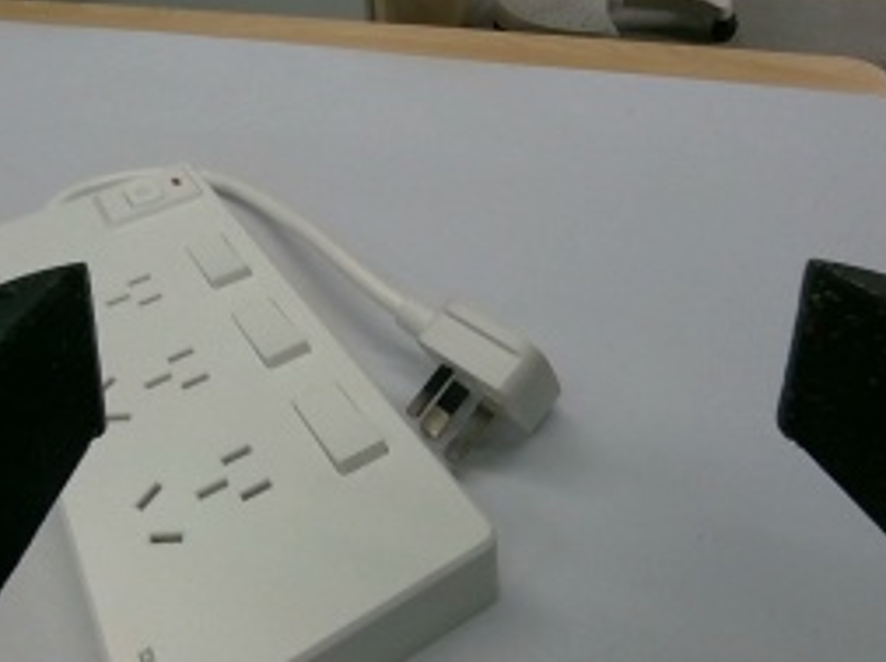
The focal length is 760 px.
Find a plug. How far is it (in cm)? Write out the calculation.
Location: (492, 359)
Edge pixels: (428, 384), (549, 366)
Apparent size = sqrt((549 - 428)**2 + (384 - 366)**2) = 122 px
True size ~ 3.5 cm
Distance from the camera = focal length * true size / apparent size = 760 * 3.5 / 122 = 21.8 cm
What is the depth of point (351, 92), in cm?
42.2
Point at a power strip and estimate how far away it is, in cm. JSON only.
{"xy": [285, 534], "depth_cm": 17.5}
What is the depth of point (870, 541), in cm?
18.7
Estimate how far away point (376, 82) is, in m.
0.430
